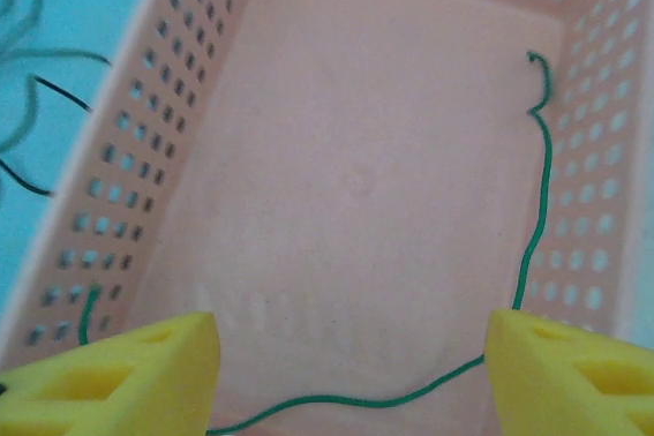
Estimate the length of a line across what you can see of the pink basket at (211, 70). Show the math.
Physical size ≈ 21.5 cm
Edges: (88, 127), (643, 186)
Size in the image = √((643 − 88)² + (186 − 127)²) = 558 px
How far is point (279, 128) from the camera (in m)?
0.260
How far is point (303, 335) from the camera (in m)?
0.235
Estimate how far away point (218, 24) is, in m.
0.250
